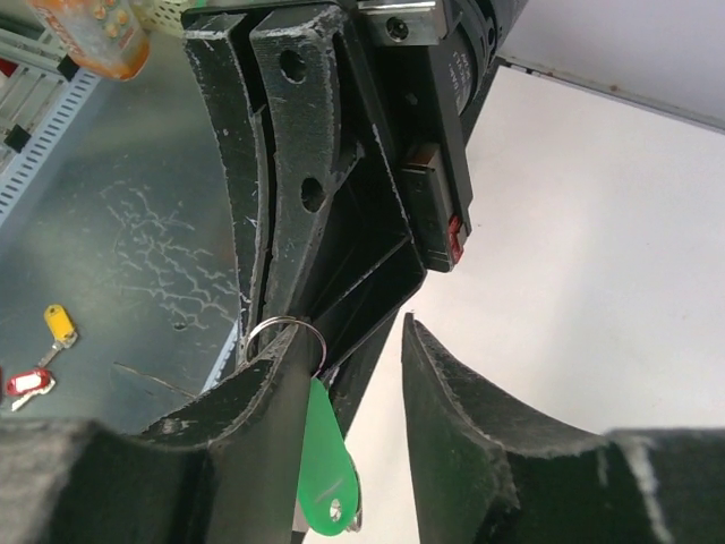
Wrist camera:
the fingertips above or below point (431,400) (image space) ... above
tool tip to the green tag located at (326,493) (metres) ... 0.061
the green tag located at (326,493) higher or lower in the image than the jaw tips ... lower
